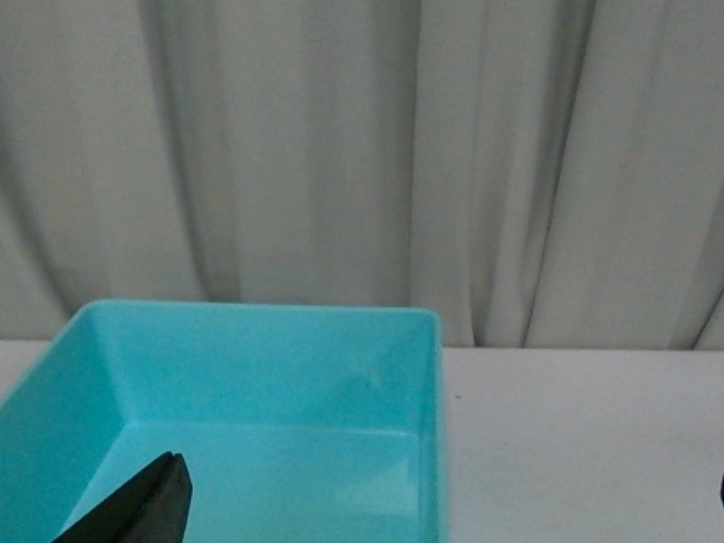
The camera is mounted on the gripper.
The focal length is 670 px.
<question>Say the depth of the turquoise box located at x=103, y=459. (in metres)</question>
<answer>Roughly 0.465 m.</answer>
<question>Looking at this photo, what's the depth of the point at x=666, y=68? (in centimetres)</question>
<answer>Roughly 44.4 cm.</answer>
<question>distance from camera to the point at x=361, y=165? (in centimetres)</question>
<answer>Roughly 49.9 cm.</answer>
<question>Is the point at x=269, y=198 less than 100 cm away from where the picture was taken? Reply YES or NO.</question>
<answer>YES.</answer>
